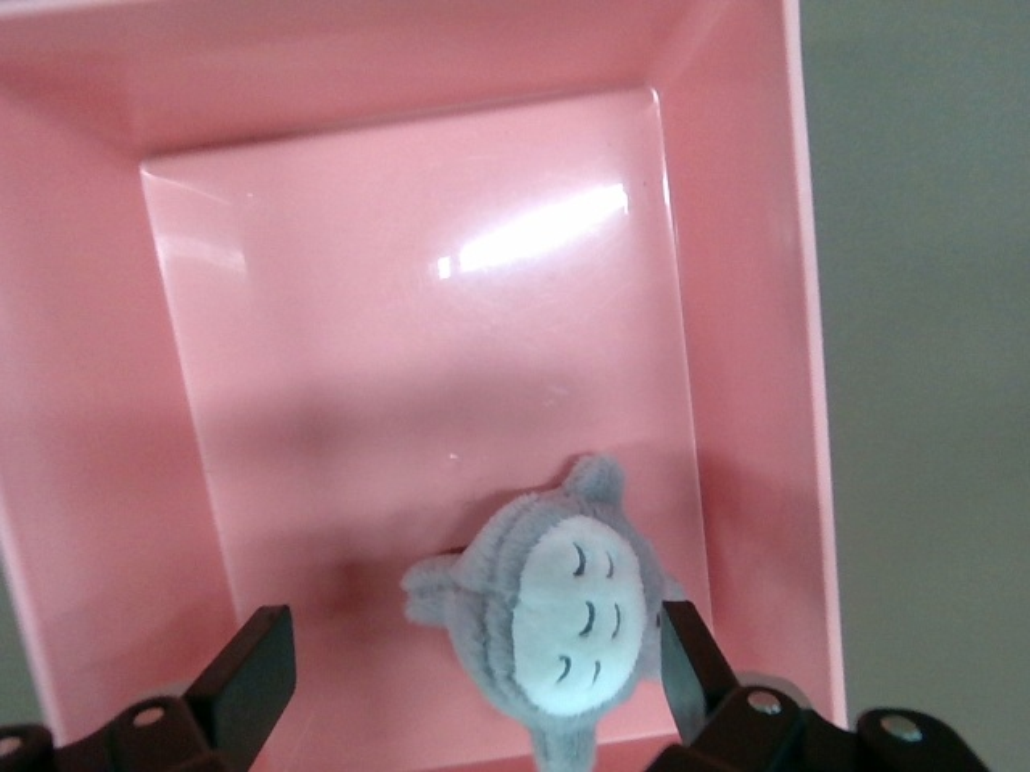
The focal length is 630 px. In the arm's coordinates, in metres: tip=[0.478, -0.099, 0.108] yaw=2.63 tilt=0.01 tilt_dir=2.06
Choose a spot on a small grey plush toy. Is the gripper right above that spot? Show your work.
Small grey plush toy: pixel (549, 603)
Spot straight below the gripper: (486, 516)
Offset right in the image ≈ 0.022 m
Offset up in the image ≈ -0.023 m
Image right, in the arm's axes = (cos(yaw), sin(yaw)) = (cos(2.63), sin(2.63)) = (-0.872, 0.490)
Image up, in the arm's axes = (-sin(yaw), cos(yaw)) = (-0.490, -0.872)
Move = offset right * image right + offset up * image up = 0.022 * (-0.872, 0.490) + (-0.023) * (-0.490, -0.872) = (-0.008, 0.031) m
New position = tip + move = (0.478, -0.099) + (-0.008, 0.031) = (0.470, -0.068) m
Length of the move = sqrt((-0.008)^2 + 0.031^2) = 0.032 m
Lined up (within 0.02 m)? 0.032 >= 0.02, so no
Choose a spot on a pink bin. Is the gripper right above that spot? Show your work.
Pink bin: pixel (356, 264)
Spot straight below the gripper: (486, 516)
Offset right in the image ≈ -0.054 m
Offset up in the image ≈ 0.100 m
Image right, in the arm's axes = (cos(yaw), sin(yaw)) = (cos(2.63), sin(2.63)) = (-0.872, 0.490)
Image up, in the arm's axes = (-sin(yaw), cos(yaw)) = (-0.490, -0.872)
Move = offset right * image right + offset up * image up = -0.054 * (-0.872, 0.490) + 0.100 * (-0.490, -0.872) = (-0.002, -0.114) m
New position = tip + move = (0.478, -0.099) + (-0.002, -0.114) = (0.476, -0.213) m
Length of the move = sqrt((-0.002)^2 + (-0.114)^2) = 0.114 m
Lined up (within 0.02 m)? 0.114 >= 0.02, so no
